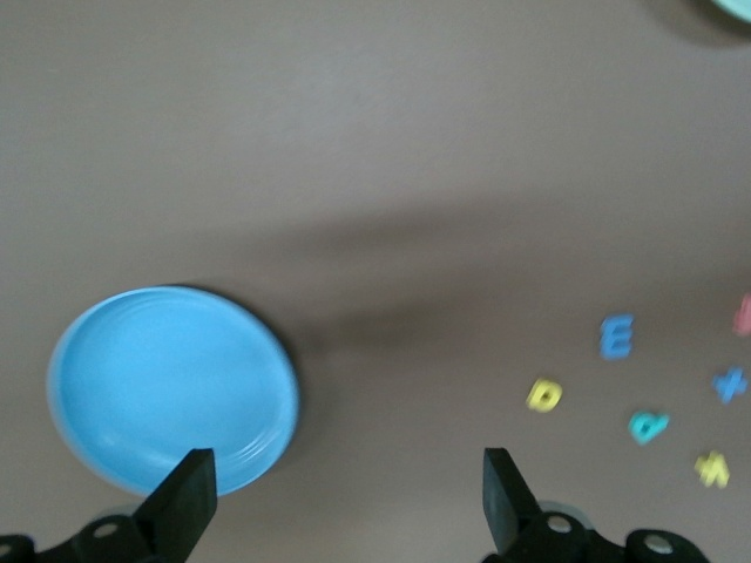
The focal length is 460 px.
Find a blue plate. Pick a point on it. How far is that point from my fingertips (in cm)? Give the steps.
Where the fingertips would meet: at (350, 458), depth ≈ 16.4 cm
Blue plate: at (162, 372), depth ≈ 39.2 cm
Ahead = object depth - fingertip depth = 39.2 - 16.4 = 22.8 cm
Right of the fingertips ≈ -17.7 cm
Down from the fingertips ≈ 1.2 cm
Distance = sqrt(ahead^2 + right^2 + down^2) = sqrt(22.8^2 + (-17.7)^2 + 1.2^2) = 28.9 cm
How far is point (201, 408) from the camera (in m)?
0.403
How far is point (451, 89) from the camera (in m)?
0.348
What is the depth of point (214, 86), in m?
0.339
